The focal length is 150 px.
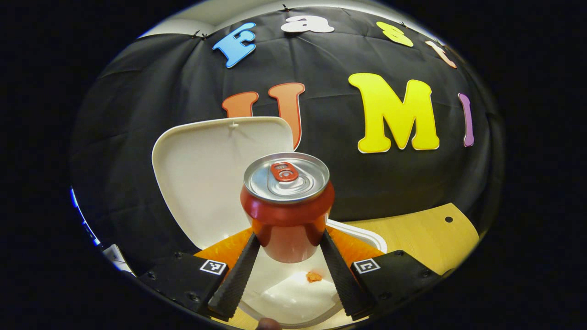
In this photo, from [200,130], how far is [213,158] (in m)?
0.04

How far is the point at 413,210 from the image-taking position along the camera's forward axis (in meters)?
0.44

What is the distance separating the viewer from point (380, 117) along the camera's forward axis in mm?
374

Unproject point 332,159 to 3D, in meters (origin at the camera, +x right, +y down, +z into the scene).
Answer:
(0.126, -0.036, 0.452)

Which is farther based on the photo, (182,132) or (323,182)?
(182,132)

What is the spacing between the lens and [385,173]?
1.395ft

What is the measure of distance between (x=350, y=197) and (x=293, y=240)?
0.45 m

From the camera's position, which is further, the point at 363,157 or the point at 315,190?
the point at 363,157

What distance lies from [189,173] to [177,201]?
0.128ft

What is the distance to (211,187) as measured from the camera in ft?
0.50

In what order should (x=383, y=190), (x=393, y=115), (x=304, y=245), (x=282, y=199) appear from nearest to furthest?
(x=282, y=199) < (x=304, y=245) < (x=393, y=115) < (x=383, y=190)

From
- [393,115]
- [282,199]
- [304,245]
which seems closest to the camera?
[282,199]

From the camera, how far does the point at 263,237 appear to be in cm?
9.7

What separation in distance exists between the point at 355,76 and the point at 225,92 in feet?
1.60

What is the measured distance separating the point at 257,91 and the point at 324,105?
9.51 inches

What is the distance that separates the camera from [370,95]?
1.179 feet

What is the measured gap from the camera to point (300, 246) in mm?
100

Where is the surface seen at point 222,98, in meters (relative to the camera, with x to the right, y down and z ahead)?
(-0.285, -0.324, 0.476)

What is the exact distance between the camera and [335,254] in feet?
0.28

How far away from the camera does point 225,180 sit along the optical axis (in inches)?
6.54

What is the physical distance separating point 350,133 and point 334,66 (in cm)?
27.4

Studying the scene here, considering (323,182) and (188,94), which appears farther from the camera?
(188,94)

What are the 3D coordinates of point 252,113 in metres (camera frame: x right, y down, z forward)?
(-0.140, -0.222, 0.466)
